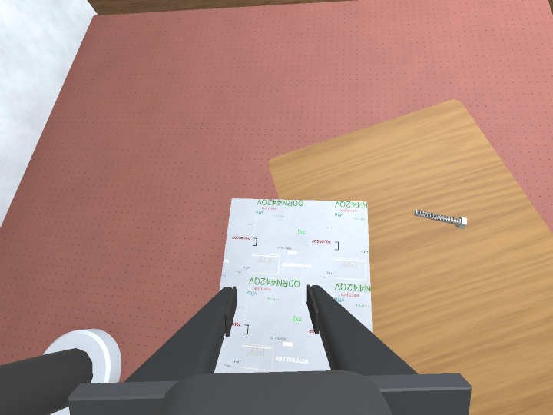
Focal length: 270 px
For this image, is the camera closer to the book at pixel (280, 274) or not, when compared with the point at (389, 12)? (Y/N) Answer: Y
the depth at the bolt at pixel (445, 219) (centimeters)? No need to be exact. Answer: about 31 cm
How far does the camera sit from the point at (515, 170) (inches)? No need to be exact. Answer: about 13 in
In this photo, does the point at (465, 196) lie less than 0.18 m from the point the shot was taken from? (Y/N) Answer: N
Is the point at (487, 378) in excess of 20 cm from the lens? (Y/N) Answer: Y
